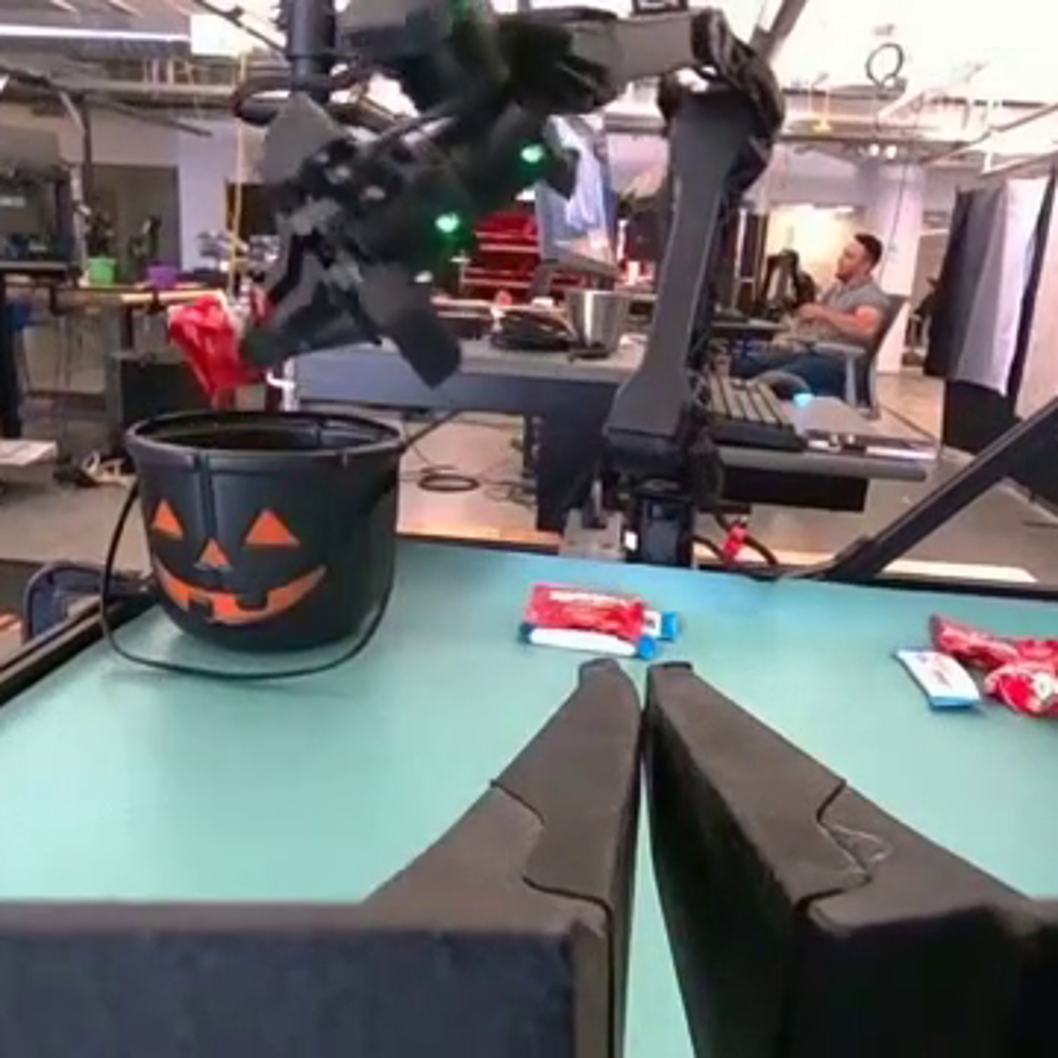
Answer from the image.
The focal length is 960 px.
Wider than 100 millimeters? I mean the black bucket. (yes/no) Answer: yes
